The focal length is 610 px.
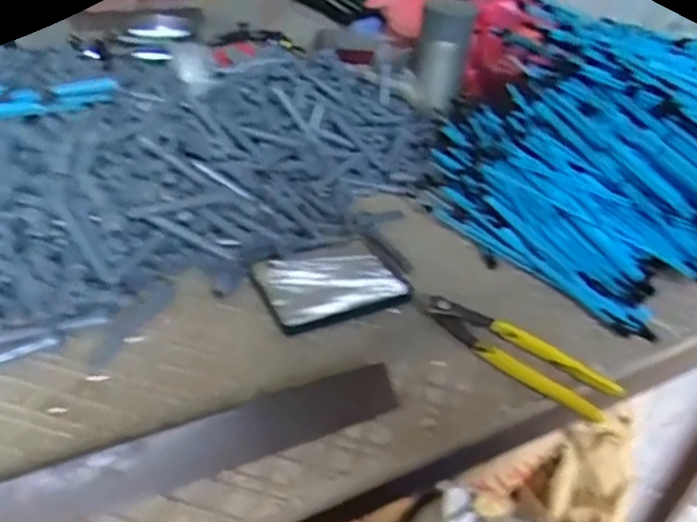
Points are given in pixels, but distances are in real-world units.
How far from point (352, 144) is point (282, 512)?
18.04 inches

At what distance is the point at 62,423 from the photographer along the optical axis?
1.337ft

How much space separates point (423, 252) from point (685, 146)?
254 mm

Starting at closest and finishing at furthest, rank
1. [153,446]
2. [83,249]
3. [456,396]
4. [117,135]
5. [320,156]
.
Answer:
[153,446]
[456,396]
[83,249]
[117,135]
[320,156]

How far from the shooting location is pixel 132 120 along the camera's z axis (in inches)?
24.26

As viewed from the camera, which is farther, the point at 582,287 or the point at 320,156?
the point at 320,156

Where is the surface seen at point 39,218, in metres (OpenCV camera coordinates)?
(-0.264, -0.036, 0.517)

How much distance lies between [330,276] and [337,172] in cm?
15.3

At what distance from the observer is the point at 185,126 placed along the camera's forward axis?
2.086 ft

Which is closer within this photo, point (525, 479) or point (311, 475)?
point (311, 475)

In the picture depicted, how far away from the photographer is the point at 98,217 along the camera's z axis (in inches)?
20.63

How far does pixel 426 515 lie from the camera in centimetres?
96.3

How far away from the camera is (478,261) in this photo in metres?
0.602

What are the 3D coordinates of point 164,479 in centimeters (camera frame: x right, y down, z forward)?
(-11.4, 13.6, 37.8)

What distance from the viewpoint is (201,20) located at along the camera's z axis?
112.1 cm

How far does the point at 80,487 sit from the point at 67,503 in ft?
0.035

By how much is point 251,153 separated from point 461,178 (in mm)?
235

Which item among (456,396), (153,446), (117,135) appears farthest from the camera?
(117,135)

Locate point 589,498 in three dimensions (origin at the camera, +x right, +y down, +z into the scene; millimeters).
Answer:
(366, 361, 930)

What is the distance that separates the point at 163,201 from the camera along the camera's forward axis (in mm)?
559

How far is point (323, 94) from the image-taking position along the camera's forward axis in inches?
29.67

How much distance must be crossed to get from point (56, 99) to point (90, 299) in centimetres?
22.4

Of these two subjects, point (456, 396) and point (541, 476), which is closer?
point (456, 396)
